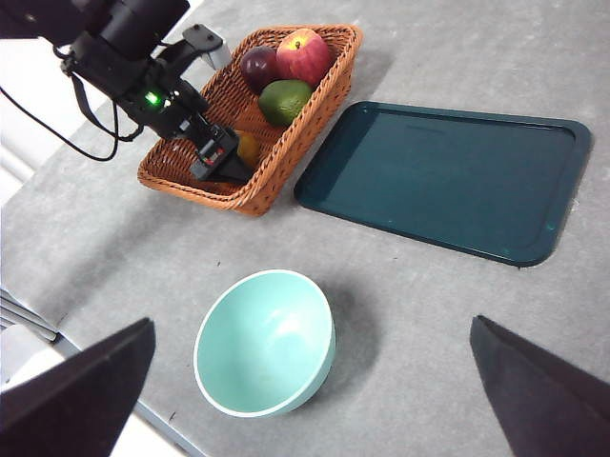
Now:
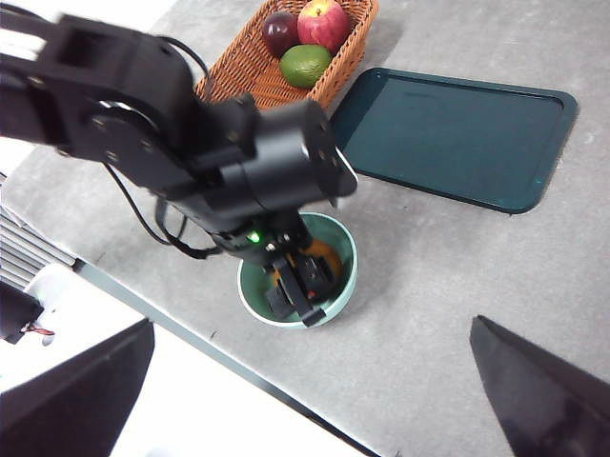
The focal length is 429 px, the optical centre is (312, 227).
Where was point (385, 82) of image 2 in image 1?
[374, 117]
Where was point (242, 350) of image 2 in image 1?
[204, 437]
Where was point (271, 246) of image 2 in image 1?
moved
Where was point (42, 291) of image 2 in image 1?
[1, 358]
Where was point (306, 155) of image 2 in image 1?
moved
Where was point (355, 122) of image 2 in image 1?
[339, 161]
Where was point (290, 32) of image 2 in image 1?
[269, 68]
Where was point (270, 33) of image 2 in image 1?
[248, 70]
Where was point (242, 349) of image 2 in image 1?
[204, 436]
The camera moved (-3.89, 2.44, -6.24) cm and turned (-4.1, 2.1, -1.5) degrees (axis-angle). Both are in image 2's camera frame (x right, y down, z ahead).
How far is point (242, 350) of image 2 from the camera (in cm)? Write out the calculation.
Match in image 1: (204, 437)
Lens distortion: small
Without the rotation = (204, 437) rotated by (4.1, -2.1, 1.5) degrees = (186, 399)
Shift in x = 186 - 242 = -56 px
Pixels from centre = 186 - 312 = -126 px
Depth = (focal length * move right - pixels from centre * move ahead) / shift = (429 * (-3.89) - (-126) * (-6.24)) / (-56) = (-1668.81 - 786.24) / (-56) = -2455.05 / (-56) = 43.8 cm
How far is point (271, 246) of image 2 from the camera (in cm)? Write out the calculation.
Match in image 1: it moved, so can't triangulate
Depth ~ 33.8 cm
